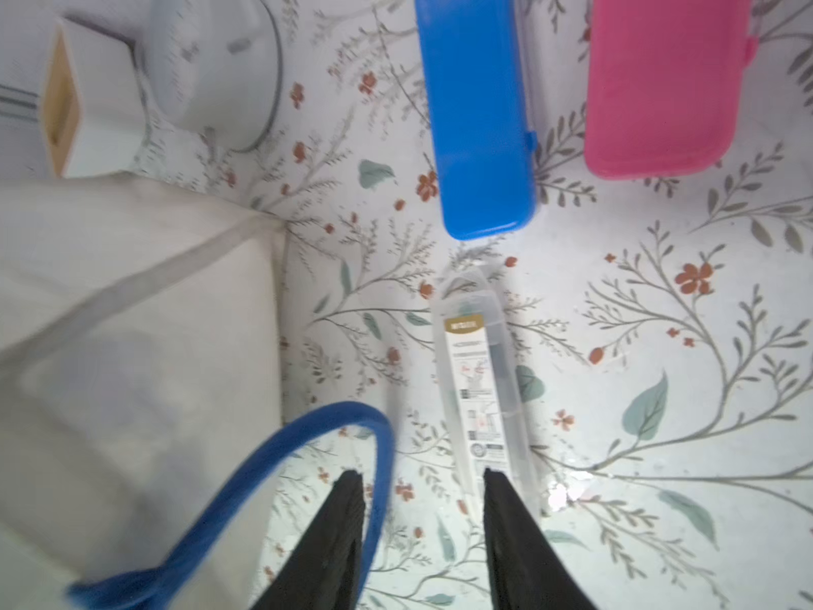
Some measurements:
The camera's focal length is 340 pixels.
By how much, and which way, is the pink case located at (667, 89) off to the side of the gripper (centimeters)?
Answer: right 9.4
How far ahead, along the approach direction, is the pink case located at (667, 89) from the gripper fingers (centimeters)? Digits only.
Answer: 9.1
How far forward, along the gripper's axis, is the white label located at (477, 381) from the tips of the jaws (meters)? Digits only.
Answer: 0.088
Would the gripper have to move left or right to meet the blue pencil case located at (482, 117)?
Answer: right
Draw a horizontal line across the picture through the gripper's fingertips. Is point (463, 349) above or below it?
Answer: above
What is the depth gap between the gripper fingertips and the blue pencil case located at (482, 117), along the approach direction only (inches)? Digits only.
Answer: 5.2
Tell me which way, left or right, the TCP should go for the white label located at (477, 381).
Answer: right
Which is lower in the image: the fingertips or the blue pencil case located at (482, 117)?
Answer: the fingertips
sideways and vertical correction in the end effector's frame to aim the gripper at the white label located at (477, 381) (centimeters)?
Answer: right 2.9, down 3.4
